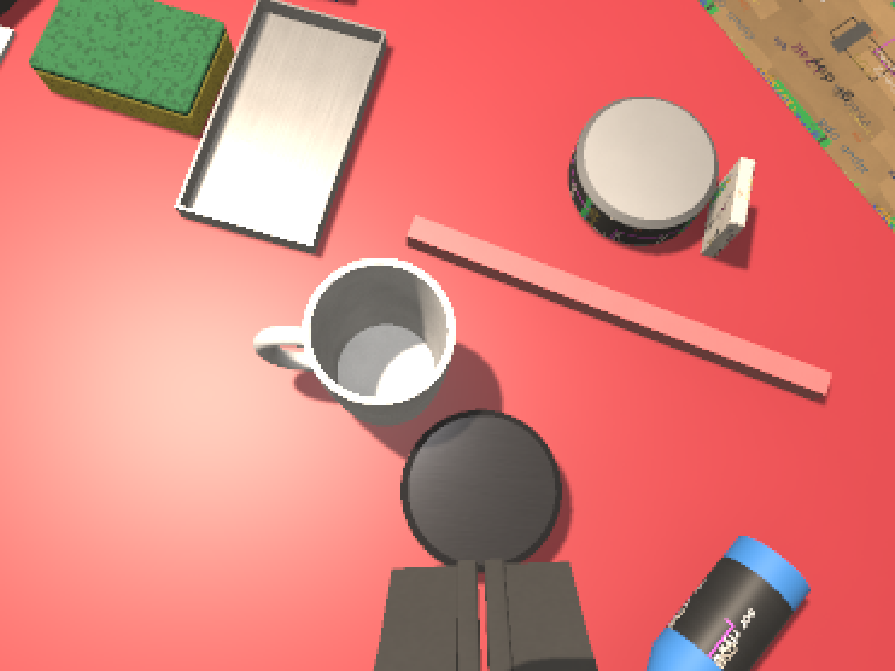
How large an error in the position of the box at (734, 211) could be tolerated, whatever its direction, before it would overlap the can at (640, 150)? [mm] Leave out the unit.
5
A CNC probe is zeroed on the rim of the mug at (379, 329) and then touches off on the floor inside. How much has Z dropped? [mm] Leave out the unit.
91
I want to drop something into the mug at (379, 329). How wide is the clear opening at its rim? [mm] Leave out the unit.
65
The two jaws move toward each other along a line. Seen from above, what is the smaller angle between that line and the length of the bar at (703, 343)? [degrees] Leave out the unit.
23
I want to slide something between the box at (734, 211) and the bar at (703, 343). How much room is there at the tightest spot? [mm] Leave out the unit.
48
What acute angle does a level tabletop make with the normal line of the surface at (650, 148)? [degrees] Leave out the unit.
90
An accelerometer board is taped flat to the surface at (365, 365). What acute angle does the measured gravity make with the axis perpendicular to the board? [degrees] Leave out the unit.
0
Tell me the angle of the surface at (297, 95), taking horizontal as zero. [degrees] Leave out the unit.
0
